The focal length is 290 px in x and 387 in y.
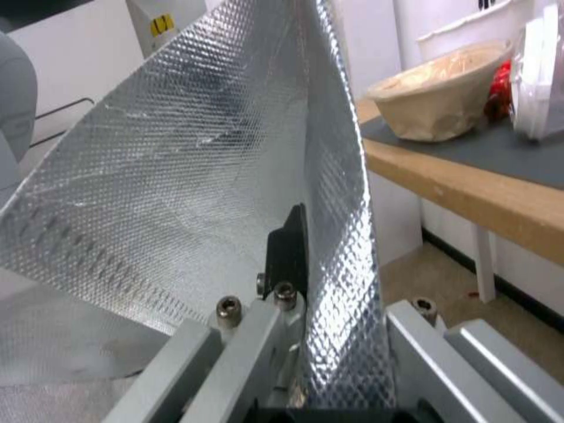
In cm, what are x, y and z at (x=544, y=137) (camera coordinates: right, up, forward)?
(24.1, 5.2, 26.1)

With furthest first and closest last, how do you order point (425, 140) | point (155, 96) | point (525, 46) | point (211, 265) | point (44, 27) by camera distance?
point (44, 27) > point (425, 140) > point (525, 46) > point (211, 265) > point (155, 96)

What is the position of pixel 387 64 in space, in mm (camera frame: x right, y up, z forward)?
(474, 506, 1294)

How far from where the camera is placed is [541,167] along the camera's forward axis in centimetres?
22.3

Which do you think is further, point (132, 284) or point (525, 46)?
point (525, 46)

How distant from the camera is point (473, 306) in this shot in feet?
3.602

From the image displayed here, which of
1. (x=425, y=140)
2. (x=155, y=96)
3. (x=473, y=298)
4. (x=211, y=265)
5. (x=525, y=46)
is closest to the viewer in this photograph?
(x=155, y=96)

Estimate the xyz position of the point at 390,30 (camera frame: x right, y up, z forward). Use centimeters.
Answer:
(47.9, 60.8, 126.1)

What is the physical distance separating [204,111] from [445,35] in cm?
57.8

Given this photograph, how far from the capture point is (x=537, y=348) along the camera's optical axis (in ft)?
2.954

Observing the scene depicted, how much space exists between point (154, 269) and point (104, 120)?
7.3cm

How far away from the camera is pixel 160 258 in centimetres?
18.3

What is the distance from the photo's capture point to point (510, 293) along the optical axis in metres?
1.061

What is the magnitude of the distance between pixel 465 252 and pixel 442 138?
43.65 inches

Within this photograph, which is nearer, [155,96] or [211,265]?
[155,96]

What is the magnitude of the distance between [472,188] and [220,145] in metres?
0.205

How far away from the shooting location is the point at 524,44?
24.1 cm

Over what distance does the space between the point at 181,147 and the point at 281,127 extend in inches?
2.35

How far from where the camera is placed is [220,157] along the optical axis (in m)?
0.174

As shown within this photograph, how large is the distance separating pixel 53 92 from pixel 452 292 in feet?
8.407

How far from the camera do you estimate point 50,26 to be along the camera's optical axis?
1848 millimetres

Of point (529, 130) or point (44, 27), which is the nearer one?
point (529, 130)

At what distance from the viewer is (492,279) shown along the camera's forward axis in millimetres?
1082
